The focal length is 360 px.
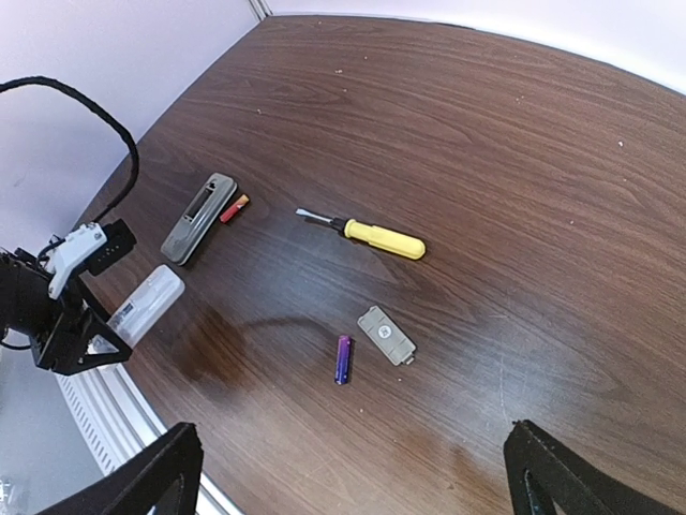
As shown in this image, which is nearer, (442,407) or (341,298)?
(442,407)

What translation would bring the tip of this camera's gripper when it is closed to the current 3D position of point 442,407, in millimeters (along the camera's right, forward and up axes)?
(76, 183, -70)

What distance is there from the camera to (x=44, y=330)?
231 millimetres

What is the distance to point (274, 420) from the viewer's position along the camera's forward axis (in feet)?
1.021

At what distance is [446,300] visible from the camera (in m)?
0.315

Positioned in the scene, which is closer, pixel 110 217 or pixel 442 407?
pixel 442 407

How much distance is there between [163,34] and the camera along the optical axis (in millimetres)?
611

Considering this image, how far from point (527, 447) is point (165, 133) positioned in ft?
2.368

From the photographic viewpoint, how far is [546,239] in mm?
310

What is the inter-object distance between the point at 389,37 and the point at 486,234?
0.405 m

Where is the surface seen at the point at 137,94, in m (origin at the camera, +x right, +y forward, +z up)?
(-0.444, 0.628, 0.337)

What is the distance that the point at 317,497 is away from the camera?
267 mm

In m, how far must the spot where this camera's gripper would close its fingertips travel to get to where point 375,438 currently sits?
0.213

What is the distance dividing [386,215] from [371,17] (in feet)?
1.502

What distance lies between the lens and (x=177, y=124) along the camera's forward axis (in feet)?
2.004

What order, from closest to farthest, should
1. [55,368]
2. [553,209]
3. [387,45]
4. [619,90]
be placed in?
1. [55,368]
2. [553,209]
3. [619,90]
4. [387,45]

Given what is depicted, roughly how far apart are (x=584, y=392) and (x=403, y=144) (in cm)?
32.4

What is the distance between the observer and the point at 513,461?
3.38 inches

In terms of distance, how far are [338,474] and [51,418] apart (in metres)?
0.470

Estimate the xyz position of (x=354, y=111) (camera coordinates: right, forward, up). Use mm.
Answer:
(8, 465, 194)

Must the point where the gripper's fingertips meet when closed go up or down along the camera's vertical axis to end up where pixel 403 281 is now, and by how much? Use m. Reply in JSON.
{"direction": "up", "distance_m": 0.030}

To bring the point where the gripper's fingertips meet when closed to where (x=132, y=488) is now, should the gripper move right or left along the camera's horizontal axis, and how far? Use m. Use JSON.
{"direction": "left", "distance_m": 0.047}

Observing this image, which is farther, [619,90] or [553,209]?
[619,90]

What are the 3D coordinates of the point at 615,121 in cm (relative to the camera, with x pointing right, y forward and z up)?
(32.5, 33.9, 16.2)

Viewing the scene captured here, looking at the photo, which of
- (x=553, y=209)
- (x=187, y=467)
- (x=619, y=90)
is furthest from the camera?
(x=619, y=90)

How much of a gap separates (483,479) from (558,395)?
0.297ft

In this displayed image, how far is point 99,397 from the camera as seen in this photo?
1.253 feet
